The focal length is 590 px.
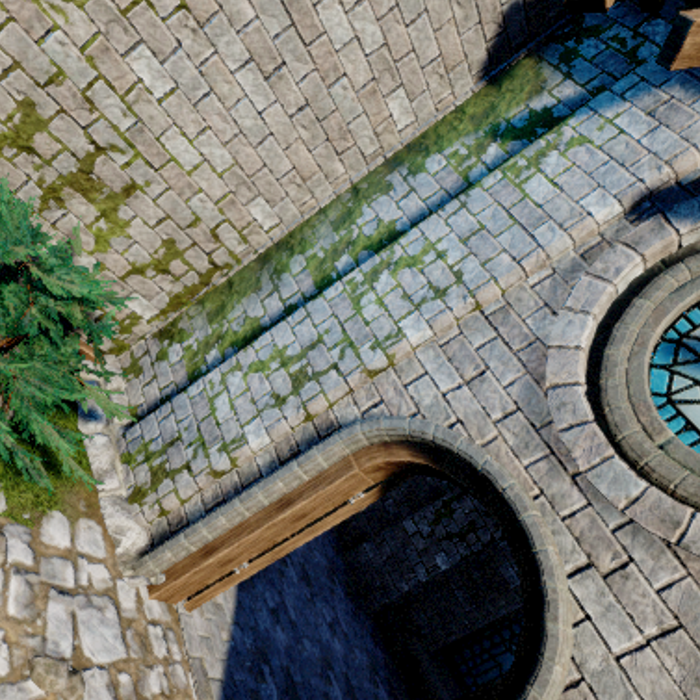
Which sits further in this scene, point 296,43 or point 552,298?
point 296,43

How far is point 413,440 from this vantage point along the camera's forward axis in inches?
165

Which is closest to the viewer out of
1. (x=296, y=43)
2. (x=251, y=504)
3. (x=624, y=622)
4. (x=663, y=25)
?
(x=624, y=622)

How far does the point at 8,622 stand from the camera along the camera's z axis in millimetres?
3331

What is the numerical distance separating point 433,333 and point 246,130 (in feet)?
7.62

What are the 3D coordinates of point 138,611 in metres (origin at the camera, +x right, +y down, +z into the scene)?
(-1.66, 2.05, 4.32)

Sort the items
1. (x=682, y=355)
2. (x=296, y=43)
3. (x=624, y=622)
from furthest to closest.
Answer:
(x=296, y=43) > (x=682, y=355) > (x=624, y=622)

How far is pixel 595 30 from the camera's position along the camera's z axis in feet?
18.1

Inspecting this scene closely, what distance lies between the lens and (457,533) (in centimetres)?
907

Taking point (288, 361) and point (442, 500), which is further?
point (442, 500)

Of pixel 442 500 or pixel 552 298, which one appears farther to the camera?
pixel 442 500

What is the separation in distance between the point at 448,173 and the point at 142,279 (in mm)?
2953

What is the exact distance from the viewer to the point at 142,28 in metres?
4.24

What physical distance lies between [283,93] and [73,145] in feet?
5.61

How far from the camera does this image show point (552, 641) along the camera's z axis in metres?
3.18

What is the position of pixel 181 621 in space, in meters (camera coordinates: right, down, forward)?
(-1.44, 2.30, 4.71)

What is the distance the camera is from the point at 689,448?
145 inches

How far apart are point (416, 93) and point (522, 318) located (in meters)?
2.43

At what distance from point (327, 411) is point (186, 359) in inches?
71.9

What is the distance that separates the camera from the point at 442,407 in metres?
4.26

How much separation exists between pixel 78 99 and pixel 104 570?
3521mm

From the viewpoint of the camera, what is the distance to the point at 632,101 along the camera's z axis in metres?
4.74

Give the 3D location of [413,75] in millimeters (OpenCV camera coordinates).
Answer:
(499, -2308, 5424)
